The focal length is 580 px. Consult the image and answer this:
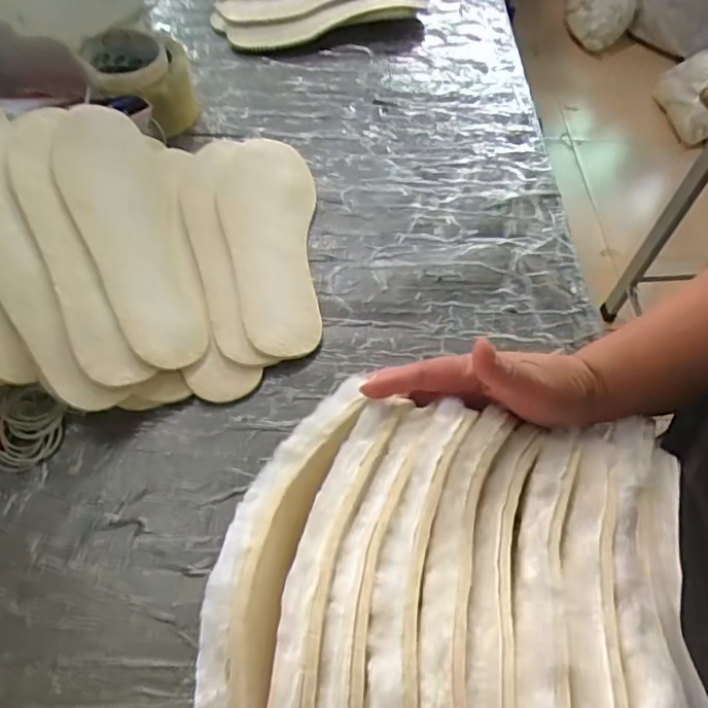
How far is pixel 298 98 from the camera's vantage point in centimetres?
66.4

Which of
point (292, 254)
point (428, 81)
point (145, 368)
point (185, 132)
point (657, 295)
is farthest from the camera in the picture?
point (657, 295)

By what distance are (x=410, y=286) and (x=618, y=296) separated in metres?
1.054

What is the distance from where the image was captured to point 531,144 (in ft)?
2.086

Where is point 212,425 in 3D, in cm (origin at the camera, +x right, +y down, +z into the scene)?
(-10.9, 5.5, 44.7)

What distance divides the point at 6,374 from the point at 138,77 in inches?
12.94

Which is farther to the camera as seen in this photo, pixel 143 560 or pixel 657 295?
pixel 657 295

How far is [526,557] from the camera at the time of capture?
31.7 centimetres

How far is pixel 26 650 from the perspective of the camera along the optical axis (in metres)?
0.356

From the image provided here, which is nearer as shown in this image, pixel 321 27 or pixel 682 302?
pixel 682 302

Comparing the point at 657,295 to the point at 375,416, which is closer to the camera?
the point at 375,416

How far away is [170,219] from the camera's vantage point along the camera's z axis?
51.3cm

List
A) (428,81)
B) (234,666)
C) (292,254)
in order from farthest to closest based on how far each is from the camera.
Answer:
(428,81), (292,254), (234,666)

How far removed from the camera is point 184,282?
0.483m

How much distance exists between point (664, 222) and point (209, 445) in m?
1.113

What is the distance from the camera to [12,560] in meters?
0.383

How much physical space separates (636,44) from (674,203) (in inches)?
48.49

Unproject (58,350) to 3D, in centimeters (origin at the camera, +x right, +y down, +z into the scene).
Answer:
(-21.0, -0.3, 41.1)

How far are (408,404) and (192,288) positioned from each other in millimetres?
211

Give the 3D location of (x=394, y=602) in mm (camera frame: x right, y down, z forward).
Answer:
(20, 125, 293)

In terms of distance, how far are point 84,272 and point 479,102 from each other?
18.64 inches

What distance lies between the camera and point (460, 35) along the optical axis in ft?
2.365

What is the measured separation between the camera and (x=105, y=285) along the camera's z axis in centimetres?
44.6
